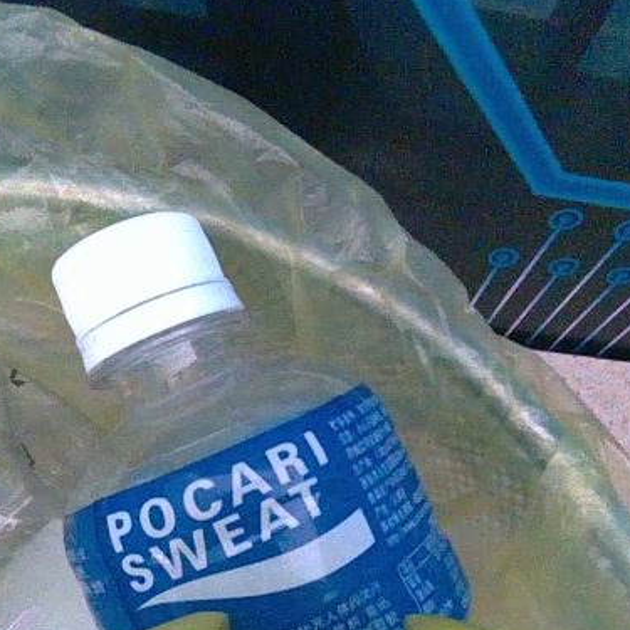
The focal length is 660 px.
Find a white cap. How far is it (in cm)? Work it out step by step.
Position in the image: (145, 276)
Edges: (64, 313), (212, 252)
Apparent span = sqrt((212 - 64)^2 + (313 - 252)^2) = 160 px
Physical span: about 3.0 cm
Distance from the camera = focal length * physical span / apparent span = 660 * 3.0 / 160 = 12.4 cm
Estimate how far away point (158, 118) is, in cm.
12.0
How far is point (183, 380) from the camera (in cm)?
11.7
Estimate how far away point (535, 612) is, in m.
0.130
